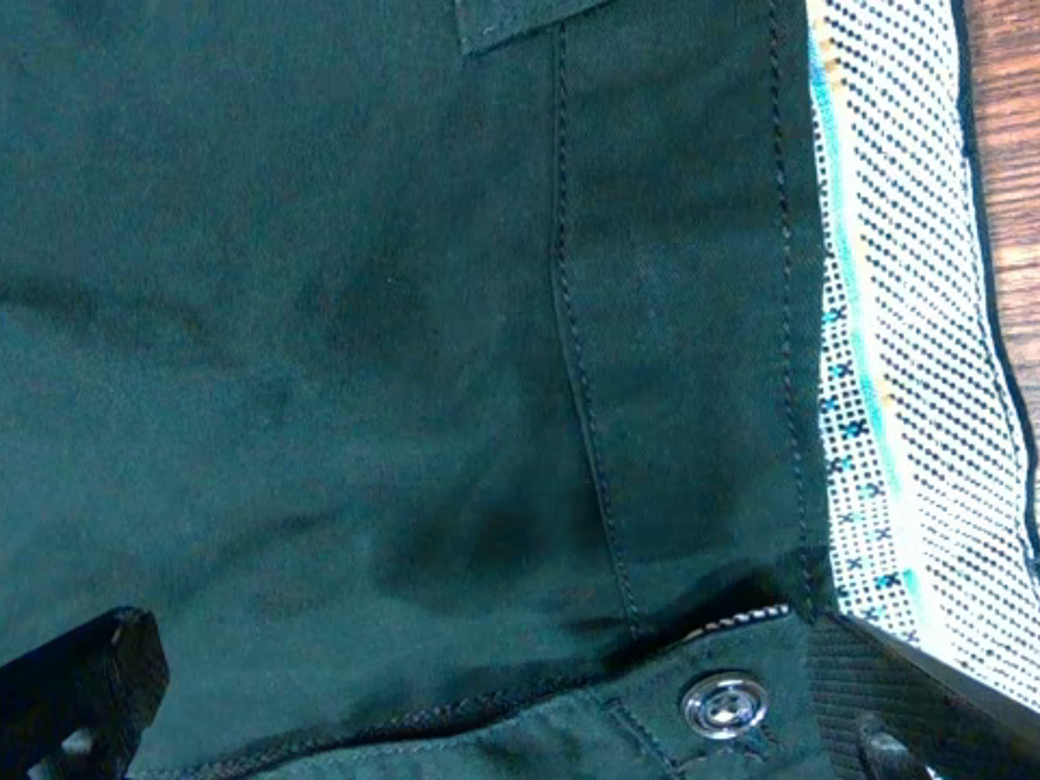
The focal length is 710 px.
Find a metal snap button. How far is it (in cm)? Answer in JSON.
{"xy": [726, 700], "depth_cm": 13.2}
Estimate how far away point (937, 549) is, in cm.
12.2
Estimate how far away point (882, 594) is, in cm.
12.5
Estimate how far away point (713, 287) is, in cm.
12.3
